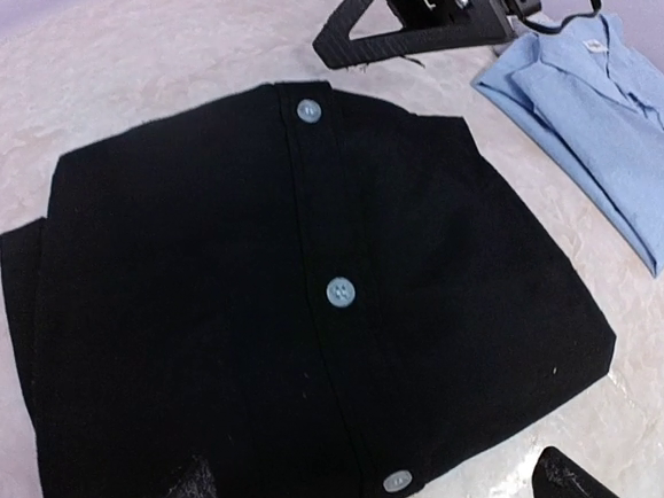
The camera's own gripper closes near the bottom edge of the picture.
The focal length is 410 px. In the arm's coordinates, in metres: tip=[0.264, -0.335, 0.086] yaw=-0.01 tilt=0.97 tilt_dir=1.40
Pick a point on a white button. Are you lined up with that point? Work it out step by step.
White button: pixel (340, 292)
Going straight down, the gripper lands at: (344, 477)
Gap right in the picture ≈ -0.004 m
Gap up in the picture ≈ 0.070 m
Picture right, in the arm's axes = (cos(yaw), sin(yaw)) = (cos(-0.01), sin(-0.01)) = (1.000, -0.010)
Picture up, in the arm's axes = (-sin(yaw), cos(yaw)) = (0.010, 1.000)
Move = gap right · picture right + gap up · picture up = -0.004 · (1.000, -0.010) + 0.070 · (0.010, 1.000) = (-0.003, 0.070) m
New position = tip + move = (0.264, -0.335) + (-0.003, 0.070) = (0.261, -0.265) m
Distance to move = √((-0.003)² + 0.070²) = 0.070 m
Lined up (within 0.02 m)? 0.070 ≥ 0.02, so no
